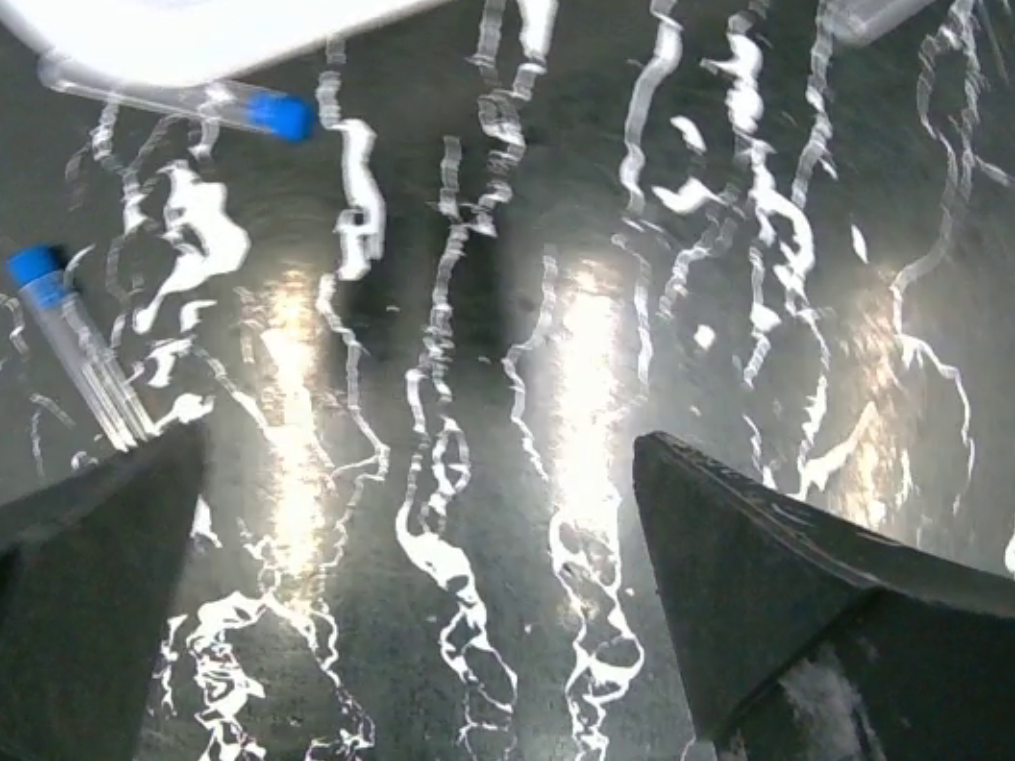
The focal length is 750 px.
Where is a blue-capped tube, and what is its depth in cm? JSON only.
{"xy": [81, 348], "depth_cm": 25.8}
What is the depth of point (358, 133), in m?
0.246
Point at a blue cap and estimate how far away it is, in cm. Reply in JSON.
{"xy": [281, 114], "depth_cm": 23.5}
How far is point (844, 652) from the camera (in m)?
0.076
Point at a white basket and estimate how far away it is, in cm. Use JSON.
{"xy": [235, 2], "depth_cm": 14.1}
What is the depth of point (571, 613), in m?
0.273
